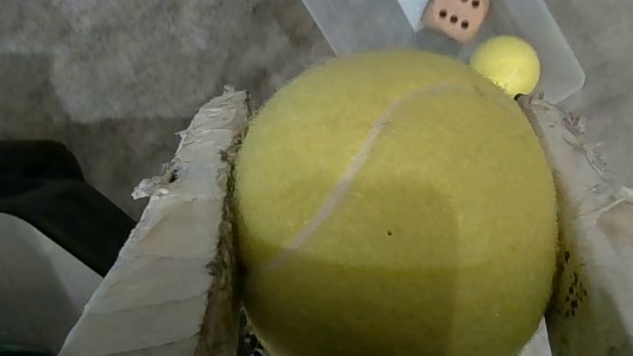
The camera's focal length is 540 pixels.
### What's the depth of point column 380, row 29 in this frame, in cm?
Approximately 53.5 cm

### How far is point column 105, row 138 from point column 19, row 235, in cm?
Approximately 26.2 cm

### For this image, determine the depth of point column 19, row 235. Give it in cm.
Approximately 34.3 cm

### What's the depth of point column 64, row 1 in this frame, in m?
Approximately 0.554 m

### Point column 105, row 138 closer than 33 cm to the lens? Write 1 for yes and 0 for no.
0

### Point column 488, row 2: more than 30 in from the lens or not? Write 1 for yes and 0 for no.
0

